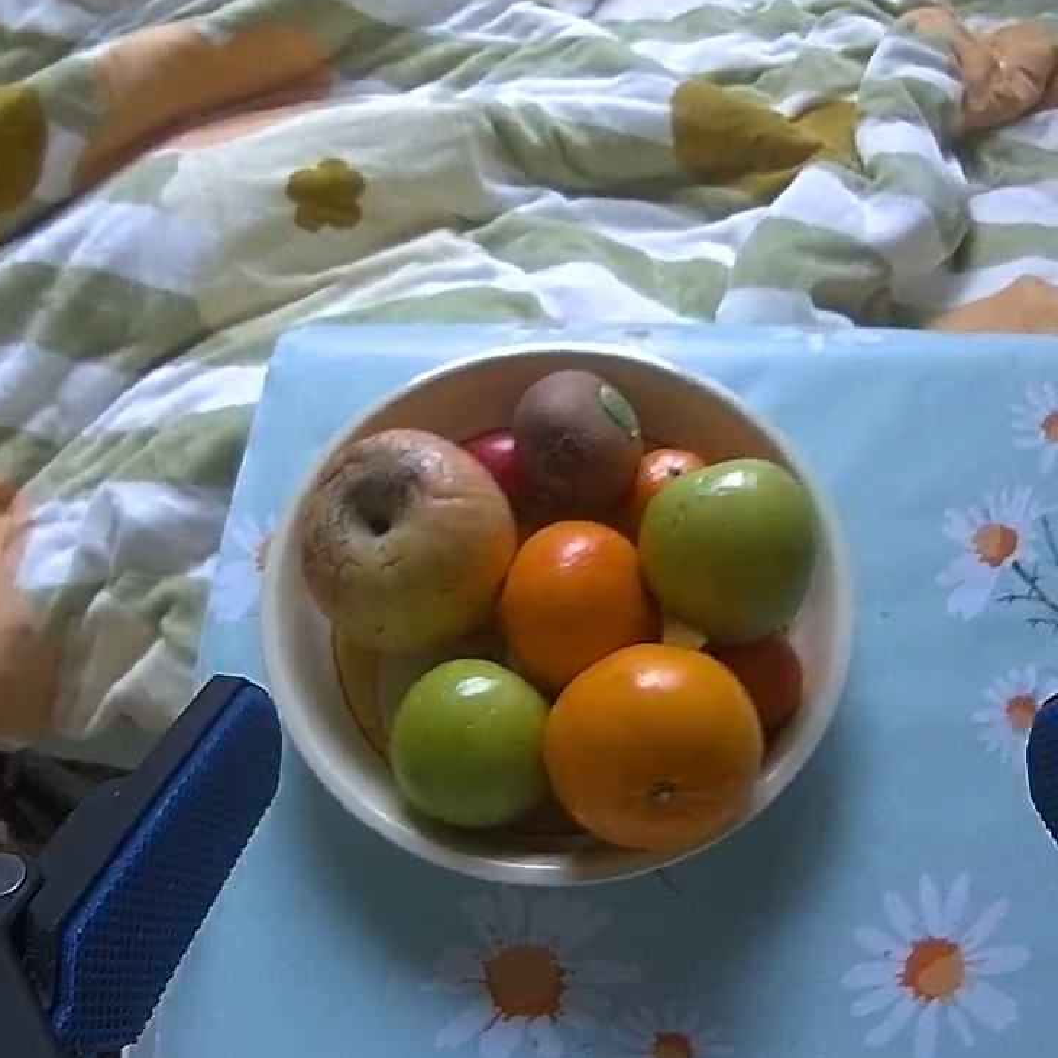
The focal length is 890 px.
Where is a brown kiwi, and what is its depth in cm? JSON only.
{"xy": [572, 426], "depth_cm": 29.9}
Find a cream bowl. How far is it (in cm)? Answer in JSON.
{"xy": [339, 693], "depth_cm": 28.5}
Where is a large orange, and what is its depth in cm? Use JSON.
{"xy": [652, 746], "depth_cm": 21.8}
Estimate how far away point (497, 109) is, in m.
0.730
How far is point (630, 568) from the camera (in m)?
0.271
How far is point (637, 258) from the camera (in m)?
0.684
